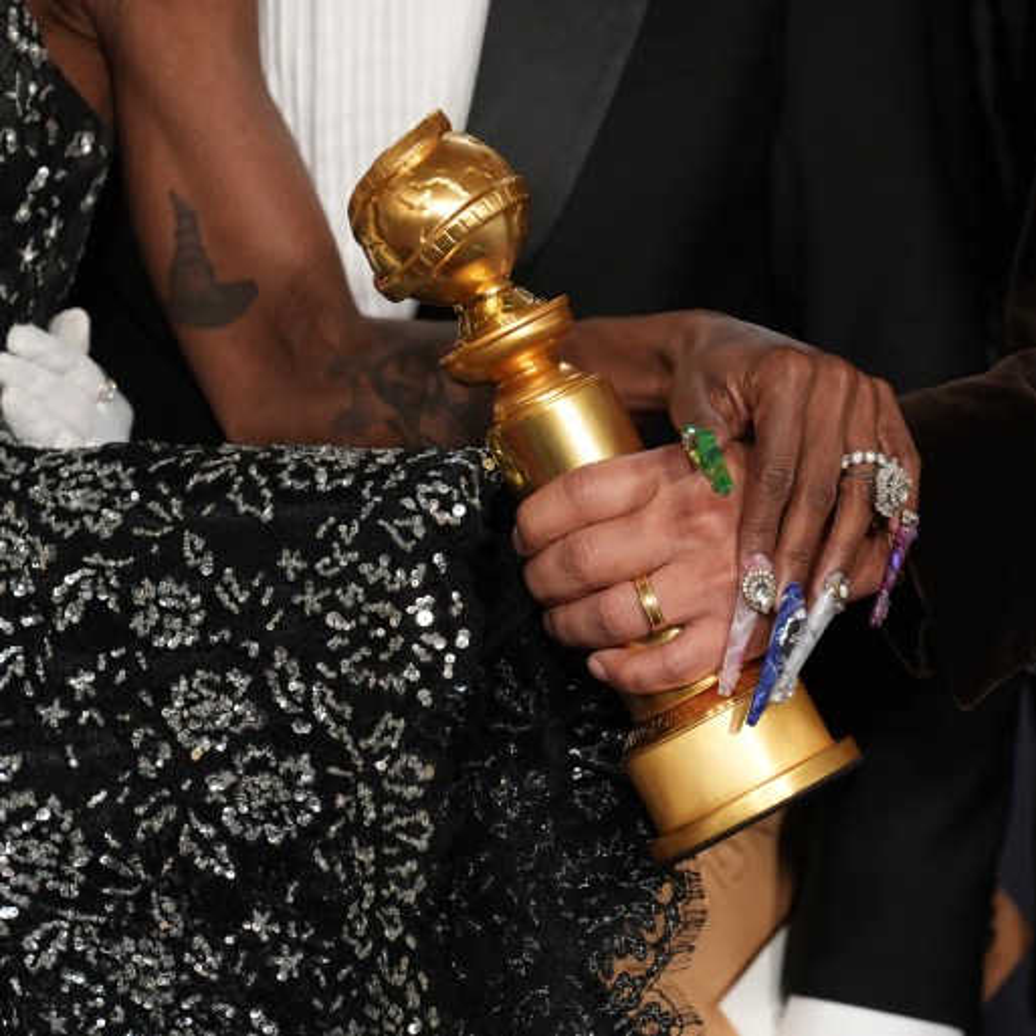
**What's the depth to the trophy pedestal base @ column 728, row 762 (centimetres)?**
113.9 cm

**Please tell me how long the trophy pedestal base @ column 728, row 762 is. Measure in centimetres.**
8.8 cm

